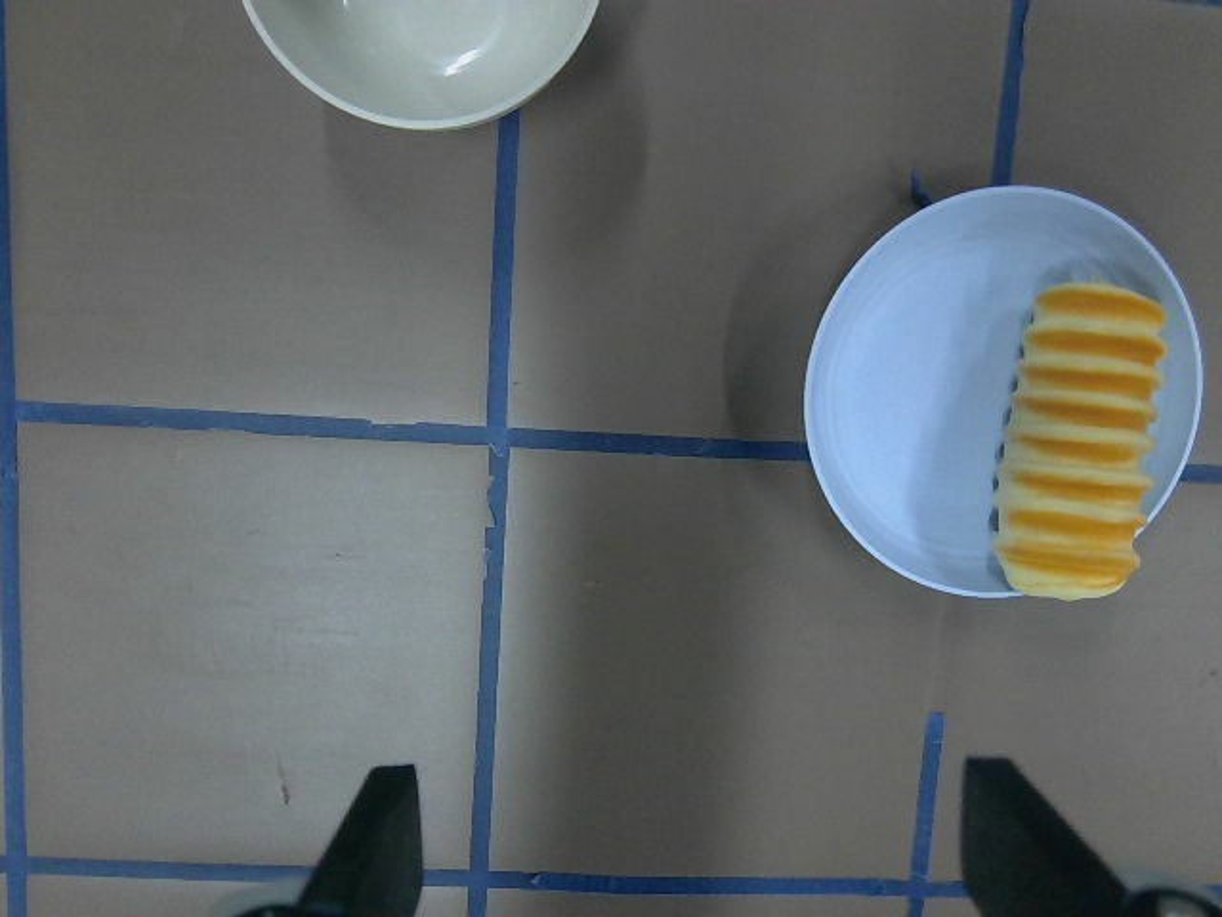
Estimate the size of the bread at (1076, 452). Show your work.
Real size ≈ 14.9 cm
Opposite edges: (1060, 596), (1096, 283)
Size in the image = √((1096 - 1060)² + (596 - 283)²) = 315 px
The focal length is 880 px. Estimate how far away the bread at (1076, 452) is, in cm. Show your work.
Depth = focal length × real size / size in the image = 880 × 14.9 / 315 = 41.6 cm
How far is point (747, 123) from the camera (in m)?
0.432
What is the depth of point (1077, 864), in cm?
11.1
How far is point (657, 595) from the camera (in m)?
0.461
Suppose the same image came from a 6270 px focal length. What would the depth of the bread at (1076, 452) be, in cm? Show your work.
Depth = focal length × real size / size in the image = 6270 × 14.9 / 315 = 296.6 cm
